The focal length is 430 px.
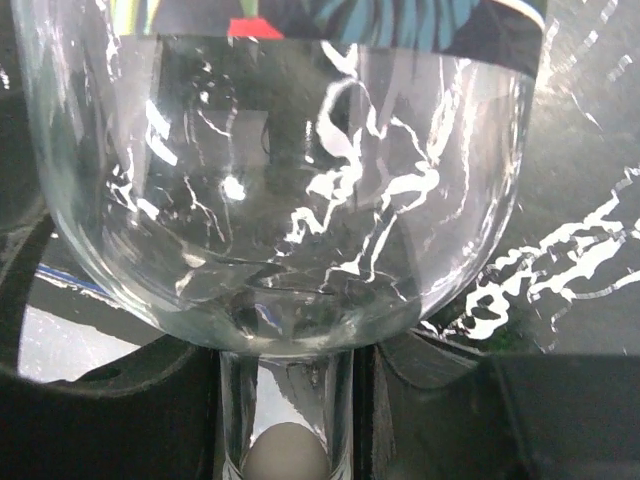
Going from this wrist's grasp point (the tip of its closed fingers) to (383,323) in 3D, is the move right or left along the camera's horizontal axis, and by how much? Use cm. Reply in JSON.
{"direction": "right", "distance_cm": 2.1}

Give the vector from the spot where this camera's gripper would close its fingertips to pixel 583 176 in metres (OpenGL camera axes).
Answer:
(0.119, 0.046, -0.032)

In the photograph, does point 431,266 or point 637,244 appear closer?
point 431,266

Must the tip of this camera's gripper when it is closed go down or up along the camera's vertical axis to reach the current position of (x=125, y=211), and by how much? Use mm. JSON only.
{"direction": "up", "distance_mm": 24}

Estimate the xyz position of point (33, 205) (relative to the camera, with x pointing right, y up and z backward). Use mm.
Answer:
(-91, 11, -137)

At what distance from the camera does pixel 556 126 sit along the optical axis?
17.1cm

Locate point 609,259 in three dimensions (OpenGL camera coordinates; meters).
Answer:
(0.136, -0.009, -0.203)

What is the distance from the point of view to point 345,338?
86 millimetres

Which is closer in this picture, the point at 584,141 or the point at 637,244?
the point at 584,141

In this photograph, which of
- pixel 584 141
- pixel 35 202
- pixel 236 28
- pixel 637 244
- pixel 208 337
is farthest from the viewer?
pixel 637 244

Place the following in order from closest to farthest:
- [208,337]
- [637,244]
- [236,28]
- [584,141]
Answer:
[236,28], [208,337], [584,141], [637,244]

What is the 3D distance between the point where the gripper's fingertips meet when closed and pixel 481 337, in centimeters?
15.3

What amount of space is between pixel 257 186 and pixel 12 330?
0.424 feet

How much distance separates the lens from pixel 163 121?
0.069 metres

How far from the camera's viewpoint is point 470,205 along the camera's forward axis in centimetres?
8.4

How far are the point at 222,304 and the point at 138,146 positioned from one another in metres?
0.032

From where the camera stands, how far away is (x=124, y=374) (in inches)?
2.84

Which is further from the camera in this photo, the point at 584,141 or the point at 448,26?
the point at 584,141

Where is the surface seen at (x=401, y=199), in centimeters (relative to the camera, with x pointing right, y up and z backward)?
(1.4, 0.7, -7.7)

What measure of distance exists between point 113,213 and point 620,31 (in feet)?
0.556

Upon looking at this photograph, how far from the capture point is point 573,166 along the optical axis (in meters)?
0.180

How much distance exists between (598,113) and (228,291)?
0.525 ft

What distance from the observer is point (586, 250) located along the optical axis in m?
0.202

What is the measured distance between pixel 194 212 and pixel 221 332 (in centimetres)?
2.4

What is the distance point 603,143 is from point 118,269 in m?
0.181

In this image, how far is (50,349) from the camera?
0.399 meters

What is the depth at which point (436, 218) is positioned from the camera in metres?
0.081
